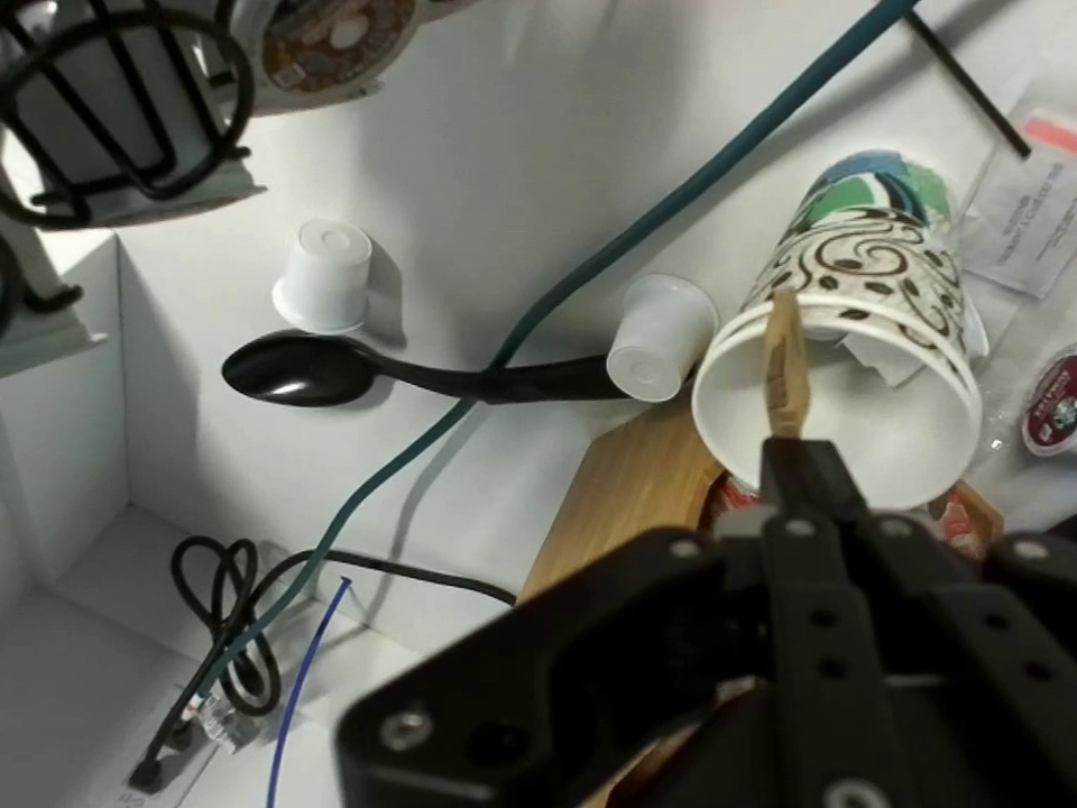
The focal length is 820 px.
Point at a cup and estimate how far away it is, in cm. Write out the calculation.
Position in the image: (669, 312)
Edge pixels: (646, 400), (679, 279)
Size in the image = √((679 − 646)² + (400 − 279)²) = 125 px
Actual size ≈ 5.9 cm
Depth = focal length × actual size / size in the image = 820 × 5.9 / 125 = 38.7 cm
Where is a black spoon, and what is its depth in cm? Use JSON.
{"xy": [295, 368], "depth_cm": 48.6}
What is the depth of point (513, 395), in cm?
43.7
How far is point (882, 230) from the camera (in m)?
0.263
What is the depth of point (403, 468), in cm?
57.6
